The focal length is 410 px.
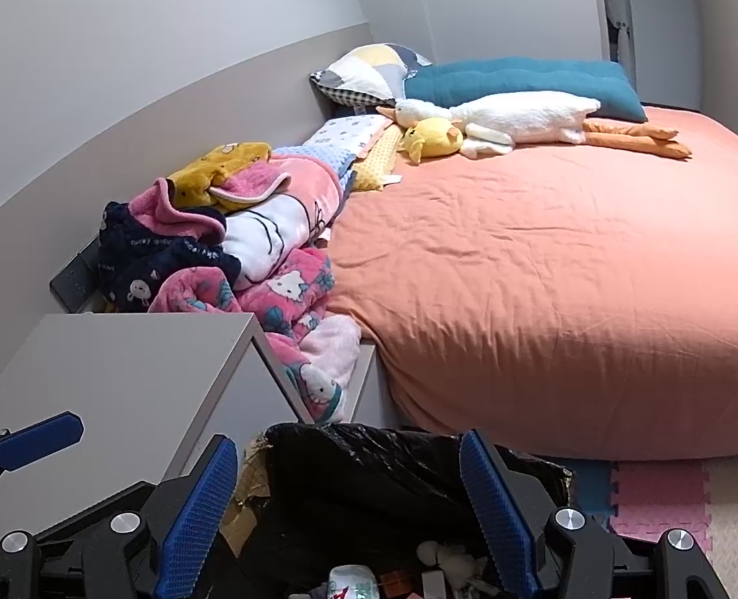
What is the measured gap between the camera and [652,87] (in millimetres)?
2691

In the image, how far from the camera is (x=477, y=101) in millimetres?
1374

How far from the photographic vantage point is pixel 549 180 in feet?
3.53

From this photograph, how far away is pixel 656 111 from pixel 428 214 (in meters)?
1.37

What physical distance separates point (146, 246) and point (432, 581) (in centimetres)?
65.6

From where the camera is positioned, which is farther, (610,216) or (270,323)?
(610,216)

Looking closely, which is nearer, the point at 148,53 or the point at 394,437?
the point at 394,437

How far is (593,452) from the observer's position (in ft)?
2.59

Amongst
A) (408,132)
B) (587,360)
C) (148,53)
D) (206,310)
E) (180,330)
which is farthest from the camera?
(408,132)

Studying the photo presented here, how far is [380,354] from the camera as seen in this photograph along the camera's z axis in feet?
2.67

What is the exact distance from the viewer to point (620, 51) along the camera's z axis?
106.14 inches

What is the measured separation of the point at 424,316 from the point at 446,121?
0.87 metres

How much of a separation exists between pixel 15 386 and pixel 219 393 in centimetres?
39.9

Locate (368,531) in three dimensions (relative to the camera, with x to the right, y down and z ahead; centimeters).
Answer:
(0.2, 28.6, 45.0)

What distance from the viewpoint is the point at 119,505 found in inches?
4.06

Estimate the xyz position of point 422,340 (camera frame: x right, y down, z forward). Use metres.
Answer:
(0.102, 0.078, 0.778)

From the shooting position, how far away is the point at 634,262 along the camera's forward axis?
2.477 ft

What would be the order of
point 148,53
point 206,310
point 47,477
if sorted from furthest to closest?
1. point 148,53
2. point 206,310
3. point 47,477

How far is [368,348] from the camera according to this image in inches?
31.09

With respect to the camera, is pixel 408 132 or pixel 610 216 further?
pixel 408 132

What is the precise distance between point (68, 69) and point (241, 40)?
0.69 m

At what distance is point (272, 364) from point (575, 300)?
584 millimetres

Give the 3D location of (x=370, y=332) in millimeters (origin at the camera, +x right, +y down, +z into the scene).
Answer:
(3, 65, 799)
